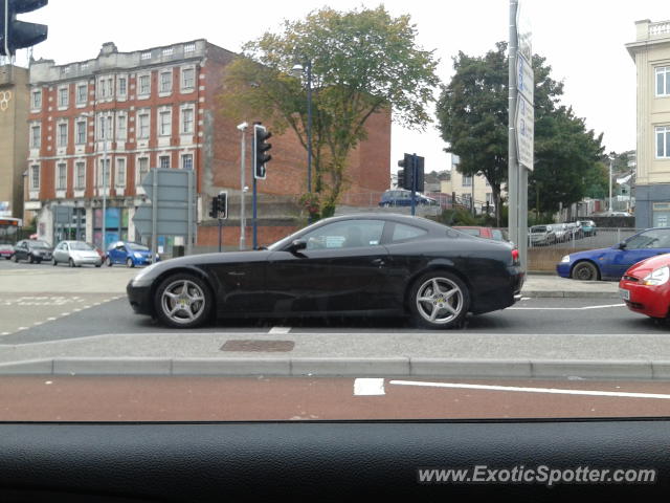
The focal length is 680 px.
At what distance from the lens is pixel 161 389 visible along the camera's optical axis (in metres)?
3.68

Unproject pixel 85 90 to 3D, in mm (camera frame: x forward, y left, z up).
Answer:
(38281, 14097, 9073)

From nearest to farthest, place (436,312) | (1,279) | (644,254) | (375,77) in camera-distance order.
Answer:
(436,312)
(644,254)
(1,279)
(375,77)

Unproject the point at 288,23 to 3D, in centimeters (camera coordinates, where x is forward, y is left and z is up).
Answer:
(3384, 233, 1137)

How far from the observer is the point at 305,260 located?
8227mm

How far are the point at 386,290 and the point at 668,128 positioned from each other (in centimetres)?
3047

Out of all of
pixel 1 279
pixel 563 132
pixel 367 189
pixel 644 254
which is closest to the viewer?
pixel 644 254

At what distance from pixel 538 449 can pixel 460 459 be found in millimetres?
130

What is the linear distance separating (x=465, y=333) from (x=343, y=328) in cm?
167

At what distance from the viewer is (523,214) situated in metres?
15.5

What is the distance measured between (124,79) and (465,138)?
21828 millimetres

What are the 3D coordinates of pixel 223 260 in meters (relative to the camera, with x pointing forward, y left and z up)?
(8.36, 1.37, -0.11)

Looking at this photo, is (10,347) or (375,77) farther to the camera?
(375,77)

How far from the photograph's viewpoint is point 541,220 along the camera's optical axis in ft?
122

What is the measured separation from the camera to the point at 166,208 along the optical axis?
14398 mm

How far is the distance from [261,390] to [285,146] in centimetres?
4526

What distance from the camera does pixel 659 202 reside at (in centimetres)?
3519

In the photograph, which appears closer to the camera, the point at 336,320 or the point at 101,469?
the point at 101,469

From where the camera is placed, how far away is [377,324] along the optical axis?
8.76m

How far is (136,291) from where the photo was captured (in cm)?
848

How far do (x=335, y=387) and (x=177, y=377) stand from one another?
1488mm

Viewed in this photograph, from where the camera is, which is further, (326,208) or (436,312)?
(326,208)

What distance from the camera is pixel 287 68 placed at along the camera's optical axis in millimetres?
34594
